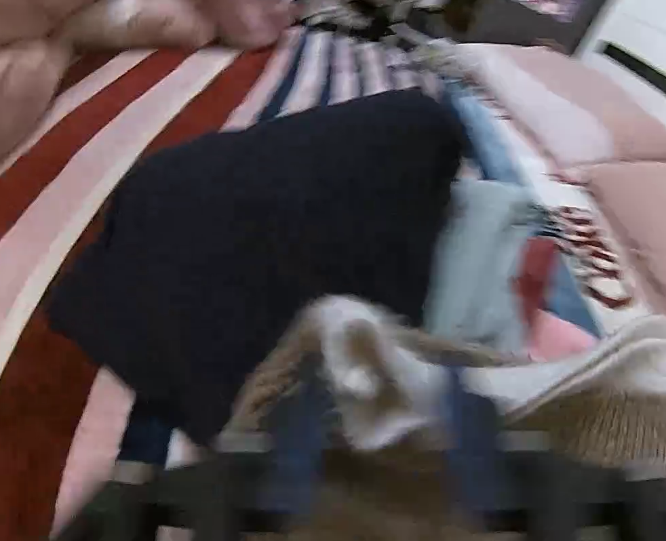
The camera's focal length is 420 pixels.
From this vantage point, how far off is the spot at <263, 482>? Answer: Along the camera's viewing axis, the spot at <263, 482> is 7.2 cm out.
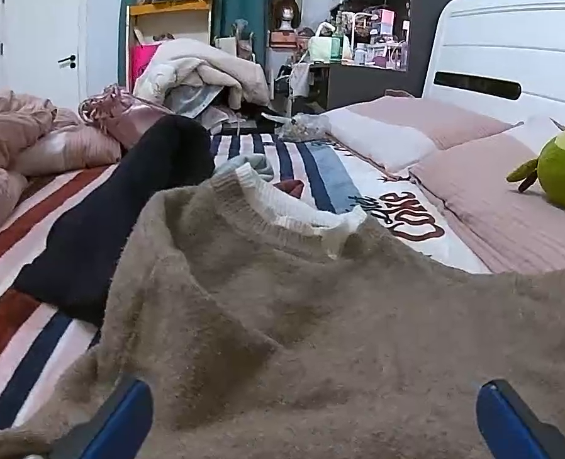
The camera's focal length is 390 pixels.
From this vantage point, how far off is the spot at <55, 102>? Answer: Along the camera's viewing axis, the spot at <55, 102> is 276.2 cm out.
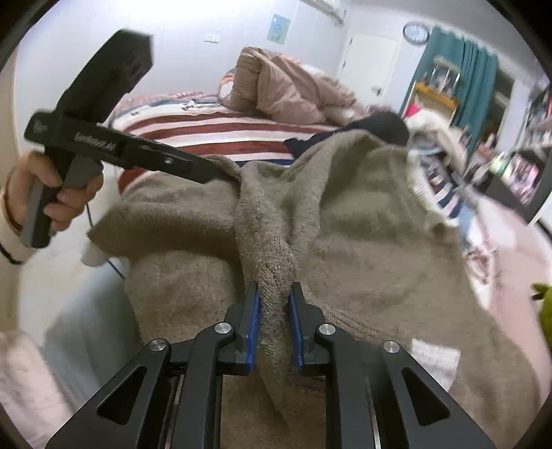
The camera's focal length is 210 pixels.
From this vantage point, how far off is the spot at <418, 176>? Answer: Along the camera's viewing axis, the spot at <418, 176> is 29.9 cm out.
